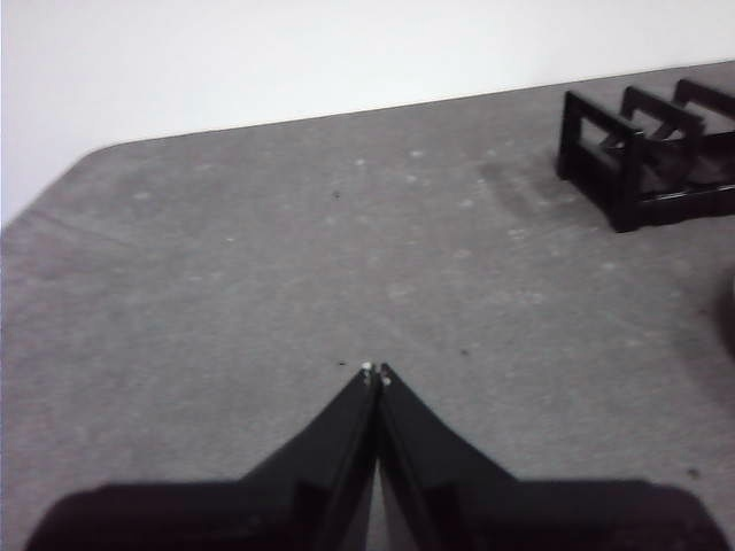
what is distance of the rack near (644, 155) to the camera around 0.374 m
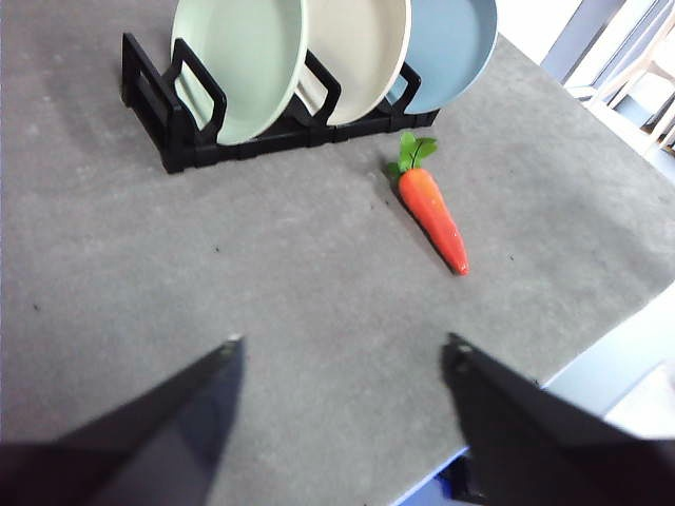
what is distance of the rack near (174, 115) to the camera around 0.433 m
